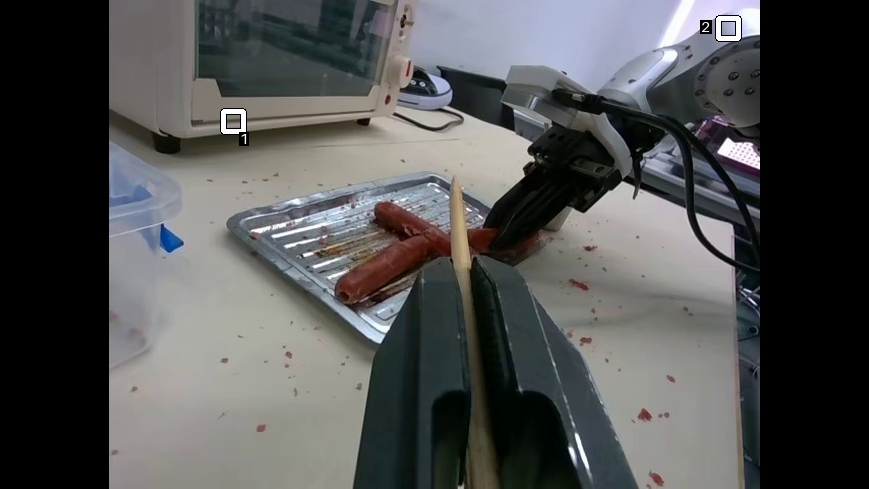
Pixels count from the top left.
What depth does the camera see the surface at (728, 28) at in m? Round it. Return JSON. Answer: {"value_m": 0.28}
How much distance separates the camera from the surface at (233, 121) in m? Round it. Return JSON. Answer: {"value_m": 0.36}
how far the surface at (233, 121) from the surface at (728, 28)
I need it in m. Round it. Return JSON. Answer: {"value_m": 0.40}
